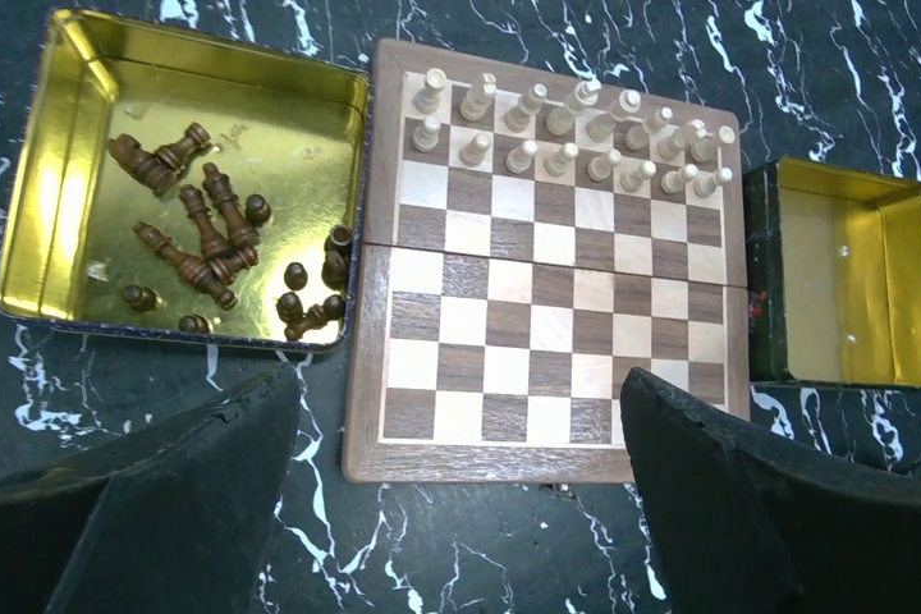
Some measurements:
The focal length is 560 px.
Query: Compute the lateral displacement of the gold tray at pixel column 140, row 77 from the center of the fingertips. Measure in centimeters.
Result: It's 19.9 cm to the left.
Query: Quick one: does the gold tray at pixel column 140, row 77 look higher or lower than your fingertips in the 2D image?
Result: In the 2D image, the gold tray at pixel column 140, row 77 appears higher than the fingertips.
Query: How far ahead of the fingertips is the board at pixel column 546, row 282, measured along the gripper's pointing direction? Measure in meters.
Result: About 0.172 m, forward only.
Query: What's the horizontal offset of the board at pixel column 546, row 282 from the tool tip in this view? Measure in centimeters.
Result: 5.6 cm to the right.
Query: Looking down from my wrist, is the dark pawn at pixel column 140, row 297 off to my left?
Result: yes
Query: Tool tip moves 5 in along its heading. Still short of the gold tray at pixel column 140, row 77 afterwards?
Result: yes
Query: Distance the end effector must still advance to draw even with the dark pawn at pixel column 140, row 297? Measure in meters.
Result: About 0.117 m.
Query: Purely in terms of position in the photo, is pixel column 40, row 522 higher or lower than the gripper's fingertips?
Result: In the photo, pixel column 40, row 522 appears lower than the gripper's fingertips.
